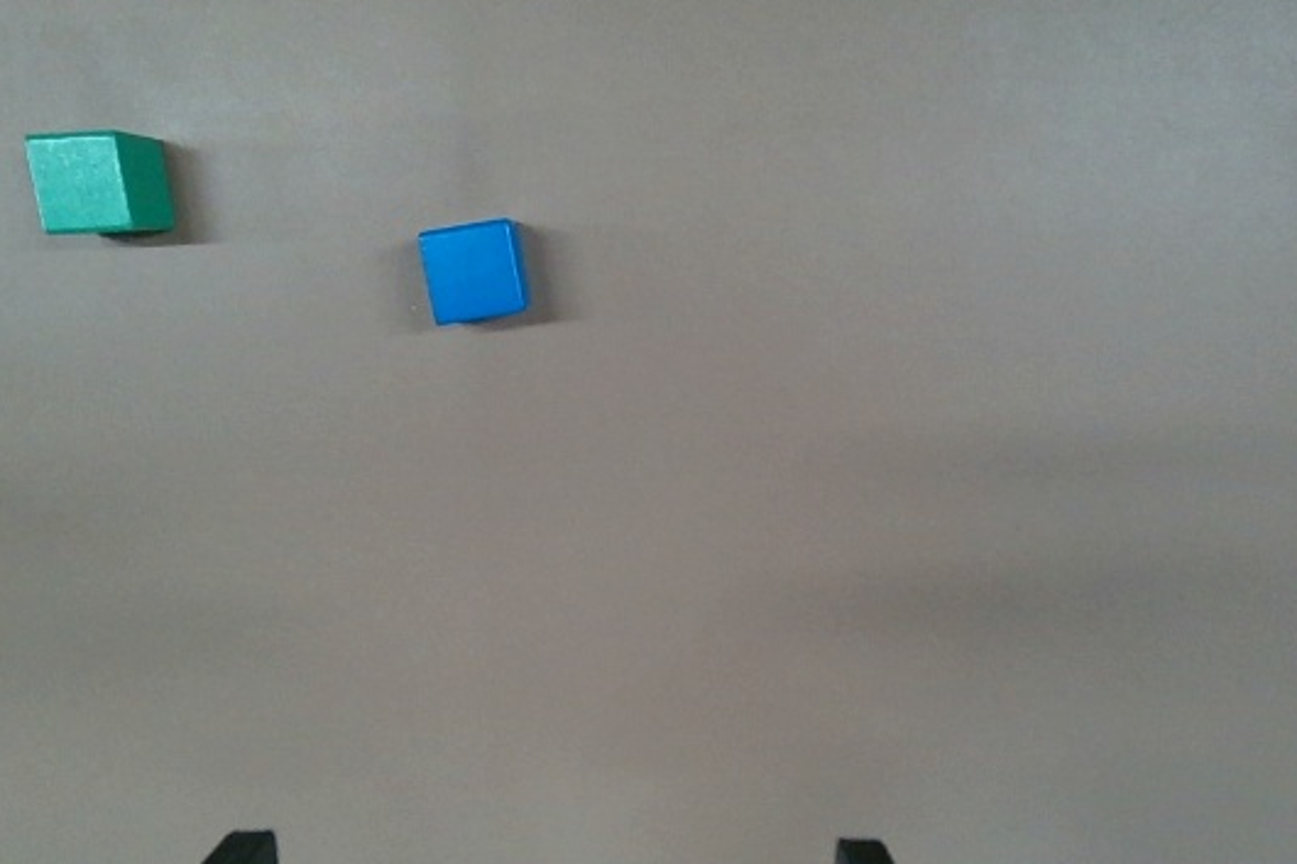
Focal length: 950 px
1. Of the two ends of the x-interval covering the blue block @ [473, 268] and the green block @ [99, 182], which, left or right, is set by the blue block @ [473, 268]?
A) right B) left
A
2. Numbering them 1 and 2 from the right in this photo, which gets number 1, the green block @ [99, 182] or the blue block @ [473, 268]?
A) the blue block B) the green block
A
